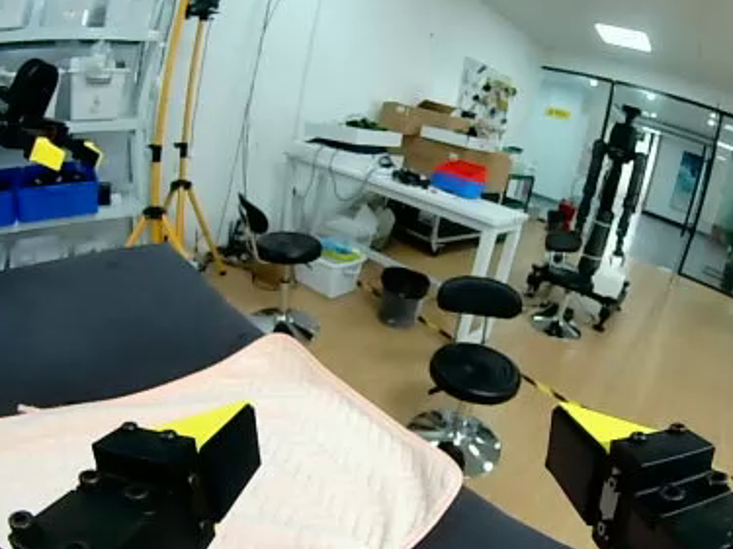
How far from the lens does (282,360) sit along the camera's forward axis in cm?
52.0

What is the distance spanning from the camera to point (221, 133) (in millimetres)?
2292

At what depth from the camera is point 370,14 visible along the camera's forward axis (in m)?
2.615

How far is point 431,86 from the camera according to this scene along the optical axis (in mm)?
3289

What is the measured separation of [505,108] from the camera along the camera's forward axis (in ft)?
13.467

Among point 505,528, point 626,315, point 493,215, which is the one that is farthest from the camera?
point 626,315

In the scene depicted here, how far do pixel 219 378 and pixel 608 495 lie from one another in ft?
1.624

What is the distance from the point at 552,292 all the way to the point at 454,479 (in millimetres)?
2585

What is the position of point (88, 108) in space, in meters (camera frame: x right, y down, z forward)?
(-1.371, -0.788, 1.550)

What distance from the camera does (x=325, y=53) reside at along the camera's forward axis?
2530mm

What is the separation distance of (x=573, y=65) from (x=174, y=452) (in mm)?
5337

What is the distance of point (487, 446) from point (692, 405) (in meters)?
1.319

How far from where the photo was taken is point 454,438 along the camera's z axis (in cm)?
131.2

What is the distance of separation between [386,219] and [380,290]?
2.378ft

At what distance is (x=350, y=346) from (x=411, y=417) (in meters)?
0.499

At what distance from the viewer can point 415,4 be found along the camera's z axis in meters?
2.827

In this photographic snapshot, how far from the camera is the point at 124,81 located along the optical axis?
5.322 feet

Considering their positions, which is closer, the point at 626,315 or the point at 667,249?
the point at 626,315

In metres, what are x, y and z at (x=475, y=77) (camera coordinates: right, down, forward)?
(1.043, -1.956, 3.635)

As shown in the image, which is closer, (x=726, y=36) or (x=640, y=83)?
(x=726, y=36)

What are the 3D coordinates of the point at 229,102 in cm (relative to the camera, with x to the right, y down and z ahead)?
(-84.4, -102.5, 224.1)

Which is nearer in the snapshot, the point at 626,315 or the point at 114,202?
the point at 114,202

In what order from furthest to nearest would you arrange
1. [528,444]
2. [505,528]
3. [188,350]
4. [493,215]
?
1. [493,215]
2. [528,444]
3. [188,350]
4. [505,528]
